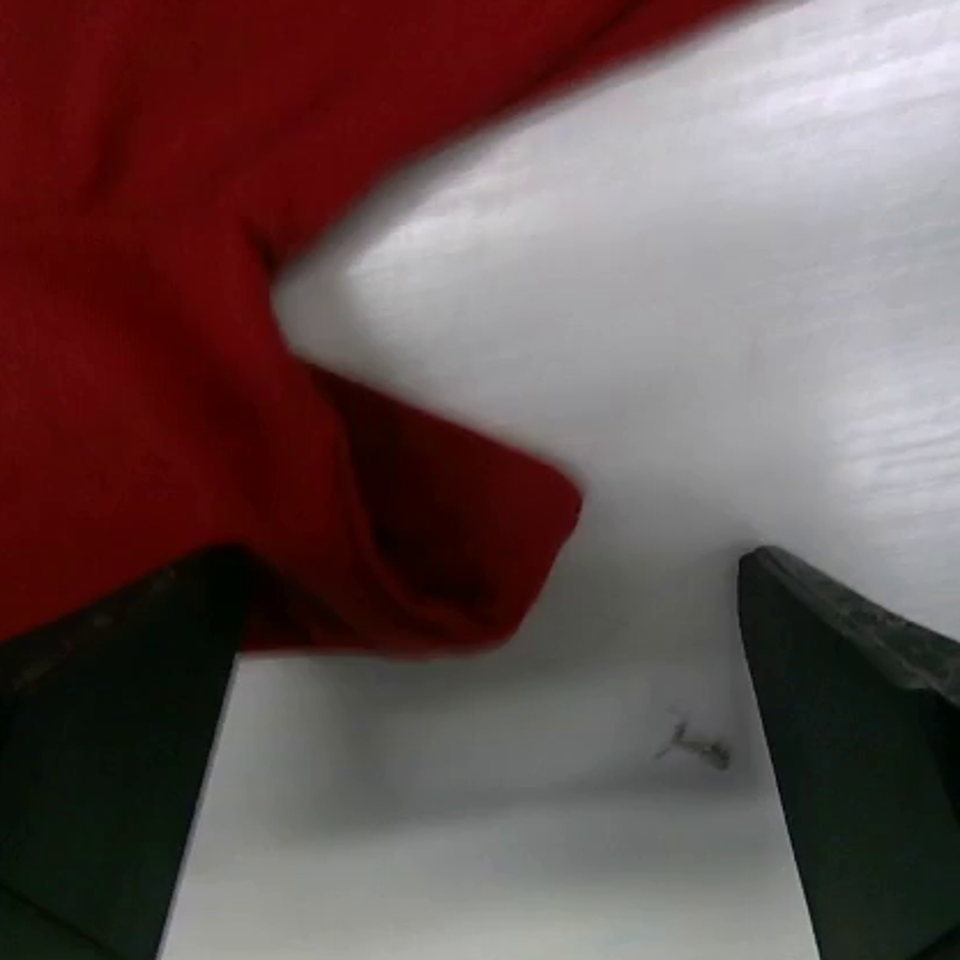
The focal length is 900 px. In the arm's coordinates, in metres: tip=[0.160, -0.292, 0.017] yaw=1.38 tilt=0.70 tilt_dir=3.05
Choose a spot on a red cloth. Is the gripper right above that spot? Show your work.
Red cloth: at (65, 116)
Spot straight below the gripper: (489, 566)
Offset right in the image ≈ -0.063 m
Offset up in the image ≈ 0.071 m
Image right, in the arm's axes = (cos(yaw), sin(yaw)) = (cos(1.38), sin(1.38)) = (0.190, 0.982)
Image up, in the arm's axes = (-sin(yaw), cos(yaw)) = (-0.982, 0.190)
Move = offset right * image right + offset up * image up = -0.063 * (0.190, 0.982) + 0.071 * (-0.982, 0.190) = (-0.082, -0.048) m
Target = tip + move = (0.160, -0.292) + (-0.082, -0.048) = (0.078, -0.340) m
Length of the move = sqrt((-0.082)^2 + (-0.048)^2) = 0.095 m
Lined up (within 0.02 m)? 0.095 >= 0.02, so no
